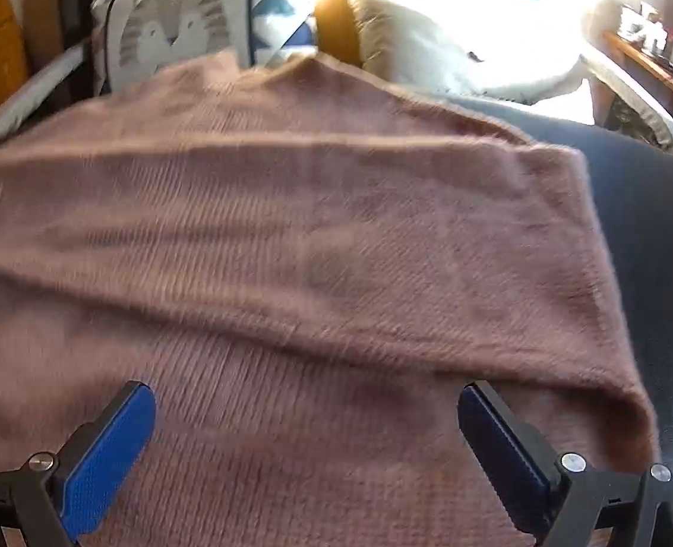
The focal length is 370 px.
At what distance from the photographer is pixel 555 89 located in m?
0.573

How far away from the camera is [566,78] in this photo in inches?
21.94

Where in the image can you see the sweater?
(282, 269)

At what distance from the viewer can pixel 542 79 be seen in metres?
0.564

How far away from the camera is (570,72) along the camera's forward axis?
0.550 metres
